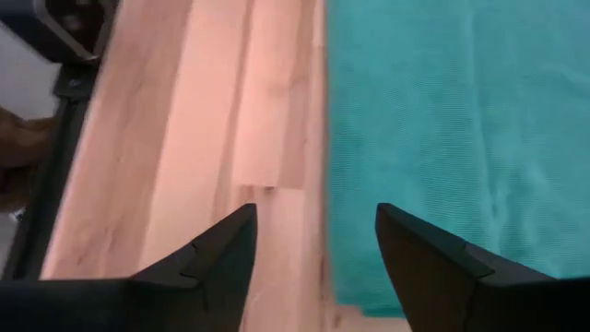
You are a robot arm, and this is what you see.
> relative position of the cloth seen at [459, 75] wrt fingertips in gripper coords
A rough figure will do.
11 centimeters right / 4 centimeters up / 13 centimeters forward
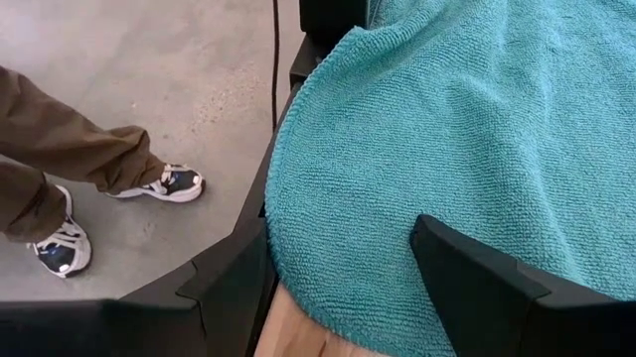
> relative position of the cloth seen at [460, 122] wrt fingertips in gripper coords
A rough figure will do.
5 centimeters right / 3 centimeters up / 4 centimeters forward
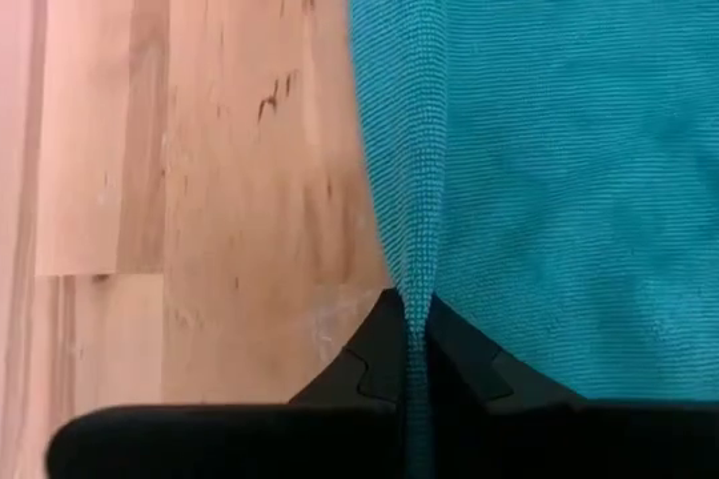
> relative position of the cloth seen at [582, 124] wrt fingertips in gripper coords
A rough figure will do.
5 centimeters right / 4 centimeters up / 2 centimeters forward
